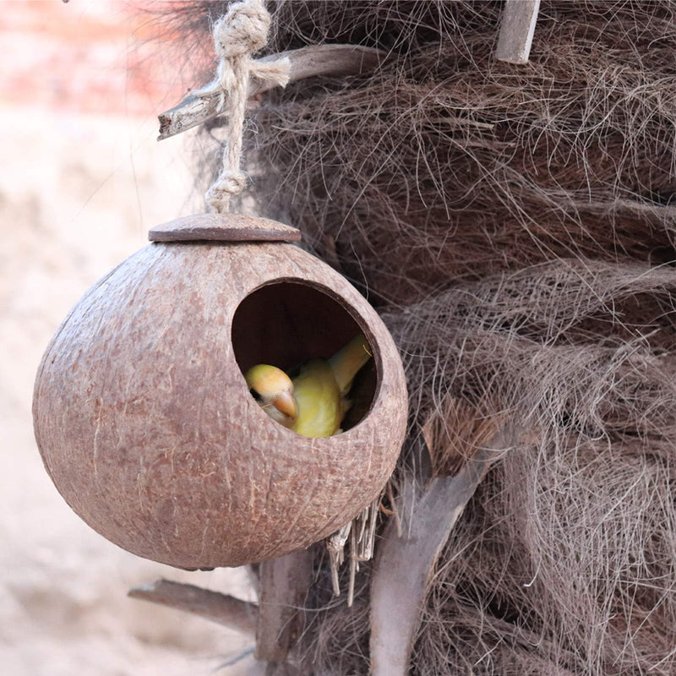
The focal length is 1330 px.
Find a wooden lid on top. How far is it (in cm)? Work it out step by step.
Location: (222, 229)
Edge pixels: (148, 231), (300, 232)
Span in the image = √((300 - 148)² + (232 - 231)²) = 152 px
True span ≈ 4.9 cm
Depth = focal length × true span / span in the image = 1330 × 4.9 / 152 = 42.9 cm
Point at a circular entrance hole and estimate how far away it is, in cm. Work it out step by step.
Location: (302, 335)
Edge pixels: (242, 300), (376, 381)
Span in the image = √((376 - 242)² + (381 - 300)²) = 157 px
True span ≈ 6.3 cm
Depth = focal length × true span / span in the image = 1330 × 6.3 / 157 = 53.4 cm
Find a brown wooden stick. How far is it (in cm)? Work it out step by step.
Location: (297, 72)
Edge pixels: (160, 122), (384, 51)
Span in the image = √((384 - 160)² + (122 - 51)²) = 235 px
True span ≈ 8.8 cm
Depth = focal length × true span / span in the image = 1330 × 8.8 / 235 = 49.8 cm
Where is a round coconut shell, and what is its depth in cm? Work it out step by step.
Location: (198, 409)
Edge pixels: (34, 414), (404, 391)
Span in the image = √((404 - 34)² + (414 - 391)²) = 371 px
True span ≈ 11.6 cm
Depth = focal length × true span / span in the image = 1330 × 11.6 / 371 = 41.6 cm
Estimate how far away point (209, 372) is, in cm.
40.8
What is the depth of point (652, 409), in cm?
52.3
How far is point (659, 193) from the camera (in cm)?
53.1
